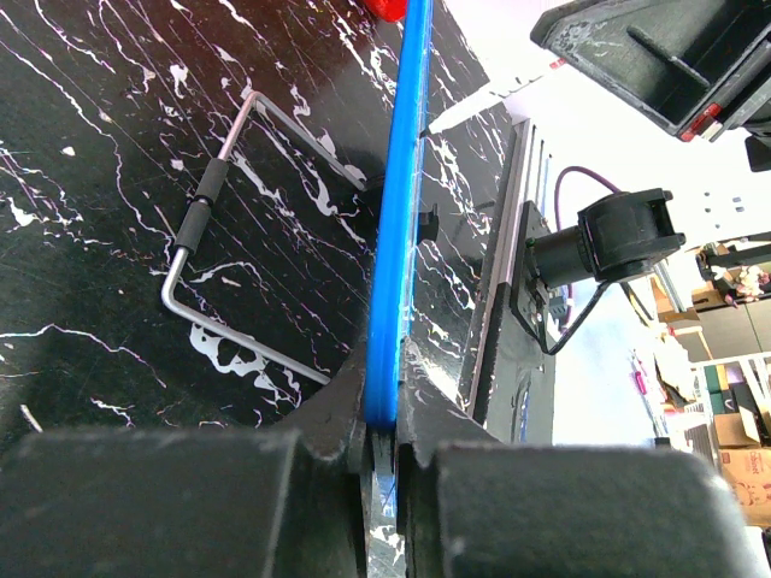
Seen from the wrist camera, the marker at pixel <494, 90> is offset from the fingertips by 5 cm right.
From where the picture was taken, the marker at pixel <494, 90> is about 22 cm away.
